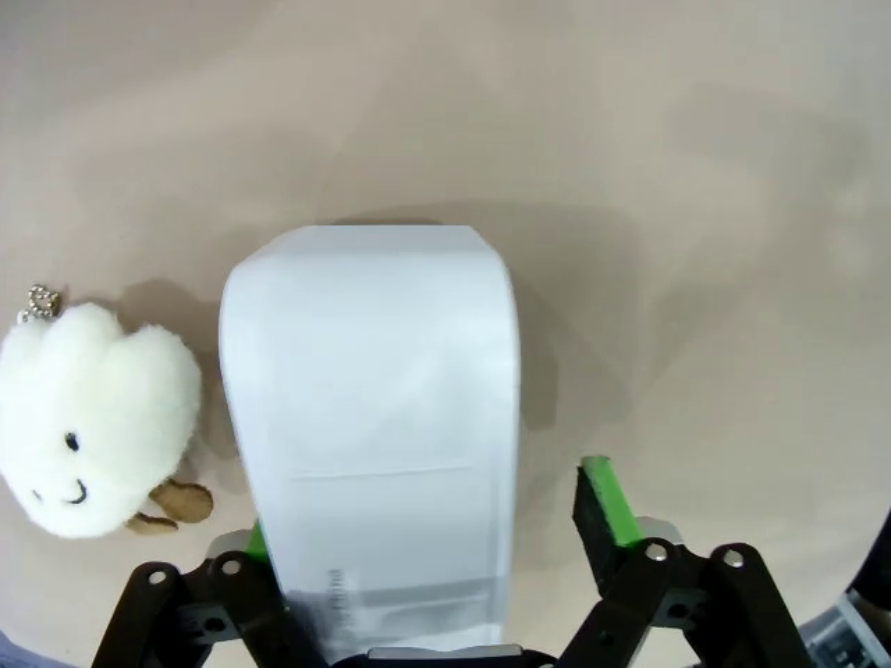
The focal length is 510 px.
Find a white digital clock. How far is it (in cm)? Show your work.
Location: (371, 418)
Endpoints: (240, 449), (518, 429)
Size in the image = √((518 - 240)² + (449 - 429)²) = 279 px
Actual size ≈ 4.7 cm
Depth = focal length · actual size / size in the image = 510 · 4.7 / 279 = 8.6 cm
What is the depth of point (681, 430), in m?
0.17
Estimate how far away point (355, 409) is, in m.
0.08
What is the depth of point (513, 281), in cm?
14.3
